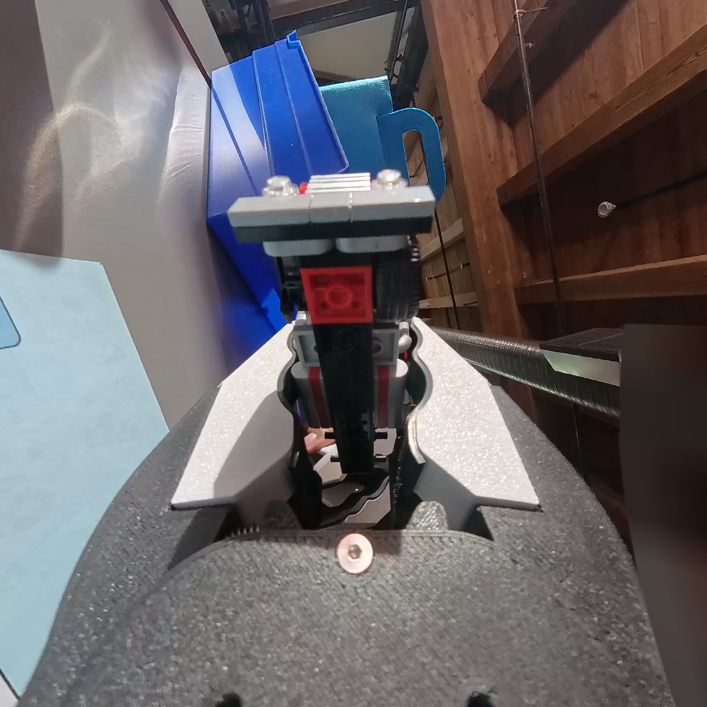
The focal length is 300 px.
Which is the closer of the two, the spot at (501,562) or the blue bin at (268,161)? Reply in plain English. Out of the spot at (501,562) and the blue bin at (268,161), closest to the camera is the spot at (501,562).
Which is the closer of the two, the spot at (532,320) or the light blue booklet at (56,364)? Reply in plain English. Out of the spot at (532,320) and the light blue booklet at (56,364), closest to the camera is the light blue booklet at (56,364).
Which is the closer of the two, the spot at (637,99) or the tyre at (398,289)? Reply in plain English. Out of the spot at (637,99) and the tyre at (398,289), closest to the camera is the tyre at (398,289).
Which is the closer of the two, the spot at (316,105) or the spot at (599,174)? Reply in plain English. Out of the spot at (316,105) and the spot at (599,174), closest to the camera is the spot at (316,105).
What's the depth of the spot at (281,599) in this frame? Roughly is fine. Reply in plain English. From the viewpoint of this photo, the spot at (281,599) is 5 cm away.
